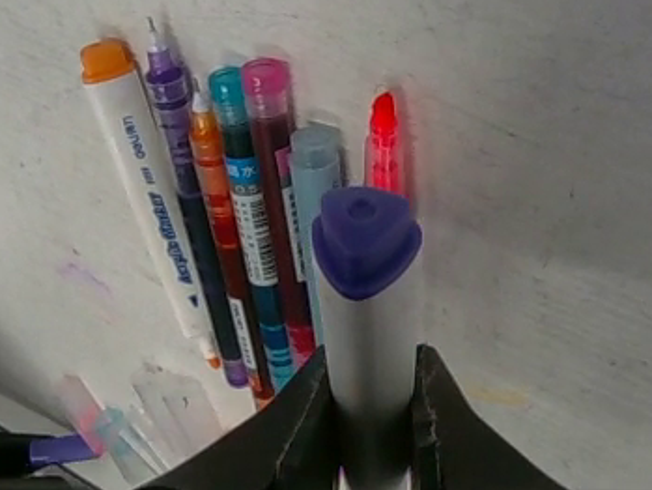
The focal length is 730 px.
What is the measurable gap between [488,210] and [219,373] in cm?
14.0

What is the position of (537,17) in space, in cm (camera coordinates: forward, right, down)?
(12.7, 3.7, -4.0)

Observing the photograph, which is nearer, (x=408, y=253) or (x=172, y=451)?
(x=408, y=253)

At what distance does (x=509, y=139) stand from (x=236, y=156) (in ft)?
0.222

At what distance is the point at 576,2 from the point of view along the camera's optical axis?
122mm

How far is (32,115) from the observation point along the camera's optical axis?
0.233 metres

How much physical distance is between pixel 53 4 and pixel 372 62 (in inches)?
3.70

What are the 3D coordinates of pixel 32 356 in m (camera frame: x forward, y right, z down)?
(0.352, -0.134, 0.052)

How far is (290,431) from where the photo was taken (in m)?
0.100

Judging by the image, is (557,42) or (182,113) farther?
(182,113)

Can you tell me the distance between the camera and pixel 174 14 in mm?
176

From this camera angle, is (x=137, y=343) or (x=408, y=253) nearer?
(x=408, y=253)

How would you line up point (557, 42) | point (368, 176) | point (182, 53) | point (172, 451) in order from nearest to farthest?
point (557, 42), point (368, 176), point (182, 53), point (172, 451)

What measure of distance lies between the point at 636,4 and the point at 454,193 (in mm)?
56

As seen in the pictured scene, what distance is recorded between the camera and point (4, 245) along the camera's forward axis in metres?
0.297

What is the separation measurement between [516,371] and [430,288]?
0.031 meters

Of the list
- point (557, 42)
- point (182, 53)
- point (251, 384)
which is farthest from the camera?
point (251, 384)

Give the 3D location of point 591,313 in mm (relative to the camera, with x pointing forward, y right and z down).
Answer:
(157, 59, 15)

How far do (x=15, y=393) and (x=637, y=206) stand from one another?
350 mm

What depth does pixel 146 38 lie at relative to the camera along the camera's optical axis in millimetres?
186

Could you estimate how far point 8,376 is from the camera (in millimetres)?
386

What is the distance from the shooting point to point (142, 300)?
264mm

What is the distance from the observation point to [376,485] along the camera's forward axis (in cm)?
13.1
